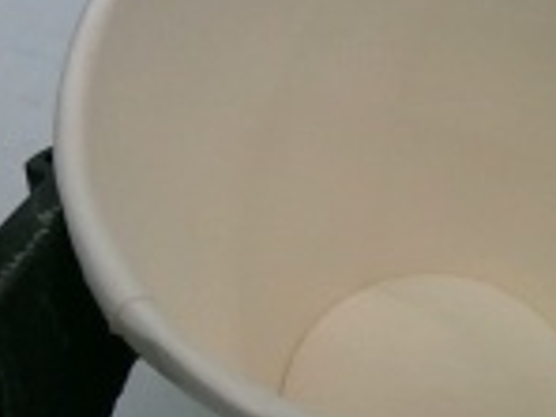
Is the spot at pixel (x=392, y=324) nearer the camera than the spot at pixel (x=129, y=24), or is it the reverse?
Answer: The spot at pixel (x=129, y=24).
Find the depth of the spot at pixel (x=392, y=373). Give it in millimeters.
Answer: 131 mm.
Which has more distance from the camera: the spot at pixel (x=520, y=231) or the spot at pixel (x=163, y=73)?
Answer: The spot at pixel (x=520, y=231).
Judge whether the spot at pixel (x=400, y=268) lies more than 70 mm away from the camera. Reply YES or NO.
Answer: YES.
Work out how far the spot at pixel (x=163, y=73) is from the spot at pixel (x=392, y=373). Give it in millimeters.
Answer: 68 mm.
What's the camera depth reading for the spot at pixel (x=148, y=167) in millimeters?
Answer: 84 mm.
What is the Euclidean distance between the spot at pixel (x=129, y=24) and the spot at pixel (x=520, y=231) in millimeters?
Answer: 72 mm.
